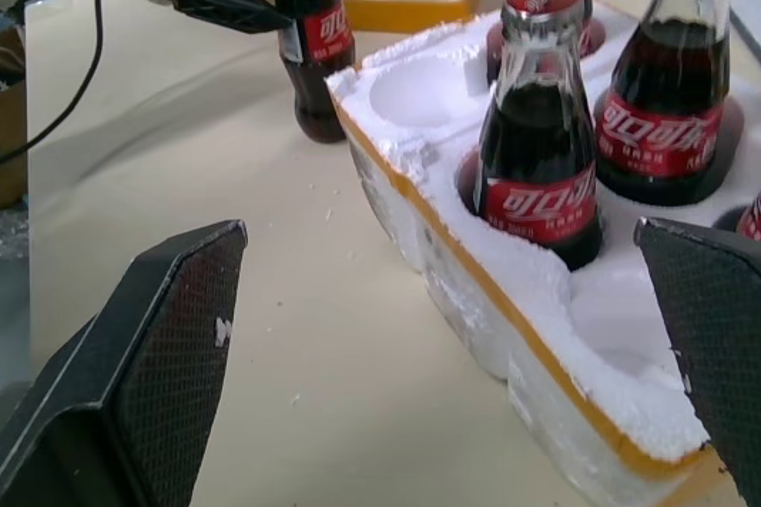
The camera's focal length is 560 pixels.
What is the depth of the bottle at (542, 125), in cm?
21.3
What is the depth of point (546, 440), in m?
0.24
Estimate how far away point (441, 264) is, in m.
0.26
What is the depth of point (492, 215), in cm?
23.7
